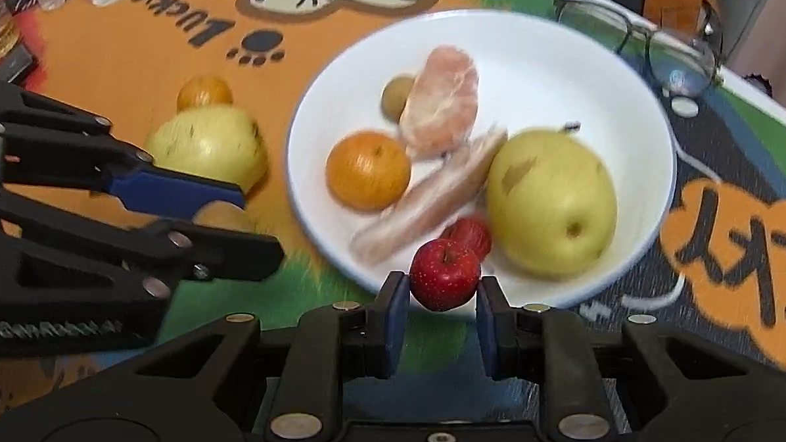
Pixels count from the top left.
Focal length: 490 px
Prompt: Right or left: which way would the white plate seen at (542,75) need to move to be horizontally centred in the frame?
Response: left

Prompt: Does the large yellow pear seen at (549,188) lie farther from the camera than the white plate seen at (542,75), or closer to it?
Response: closer

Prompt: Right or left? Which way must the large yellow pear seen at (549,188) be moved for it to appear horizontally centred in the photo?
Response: left

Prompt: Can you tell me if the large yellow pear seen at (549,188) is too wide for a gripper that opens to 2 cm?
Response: yep

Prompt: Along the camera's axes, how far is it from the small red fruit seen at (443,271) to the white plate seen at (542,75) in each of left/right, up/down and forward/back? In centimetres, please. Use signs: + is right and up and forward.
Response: 6.3, 8.8, 16.1

